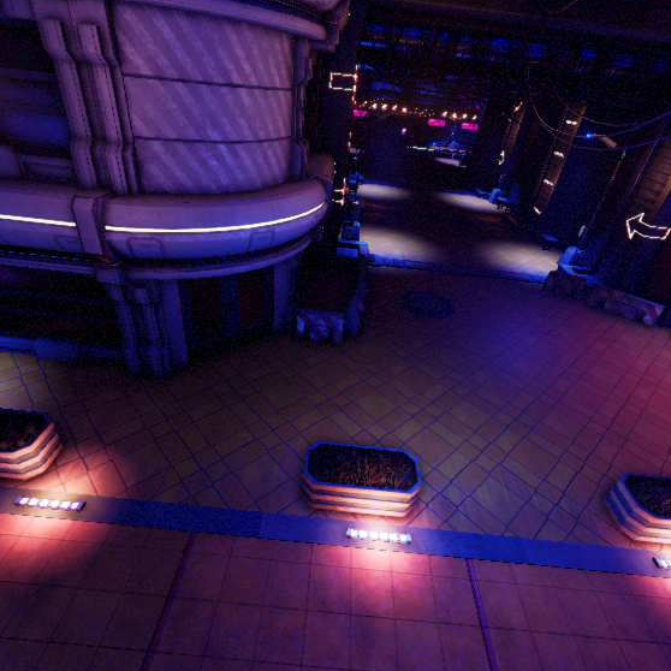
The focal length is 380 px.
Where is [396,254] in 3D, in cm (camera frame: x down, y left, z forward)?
(-408, -306, 1944)

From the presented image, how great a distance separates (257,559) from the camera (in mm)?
6645

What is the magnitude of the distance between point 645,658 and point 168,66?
12.6 meters

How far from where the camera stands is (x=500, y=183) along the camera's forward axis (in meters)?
31.3

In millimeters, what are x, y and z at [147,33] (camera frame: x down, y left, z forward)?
(-5147, 3206, 6600)

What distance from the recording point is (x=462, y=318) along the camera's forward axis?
14.6 metres

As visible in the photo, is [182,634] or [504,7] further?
[504,7]

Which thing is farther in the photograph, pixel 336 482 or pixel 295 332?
pixel 295 332

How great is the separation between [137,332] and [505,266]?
17.2 metres

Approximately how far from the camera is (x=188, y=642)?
220 inches

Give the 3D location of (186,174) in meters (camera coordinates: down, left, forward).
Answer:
(-3.31, 3.06, 7.97)

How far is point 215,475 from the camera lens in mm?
7933

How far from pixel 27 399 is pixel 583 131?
27714 mm

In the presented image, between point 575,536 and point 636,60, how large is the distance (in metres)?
18.2

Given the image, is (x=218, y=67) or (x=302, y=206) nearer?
(x=218, y=67)

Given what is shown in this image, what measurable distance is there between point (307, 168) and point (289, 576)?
9689mm

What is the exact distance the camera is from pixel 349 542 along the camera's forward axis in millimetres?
7020

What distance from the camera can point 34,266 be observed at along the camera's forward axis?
820 centimetres

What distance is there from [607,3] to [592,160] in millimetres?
11100

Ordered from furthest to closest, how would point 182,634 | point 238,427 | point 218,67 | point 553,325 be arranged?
point 553,325 → point 238,427 → point 218,67 → point 182,634

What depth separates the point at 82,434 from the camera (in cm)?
845

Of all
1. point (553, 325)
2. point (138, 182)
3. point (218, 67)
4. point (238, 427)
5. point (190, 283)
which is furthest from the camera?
point (553, 325)

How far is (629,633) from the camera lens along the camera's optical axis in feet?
20.5
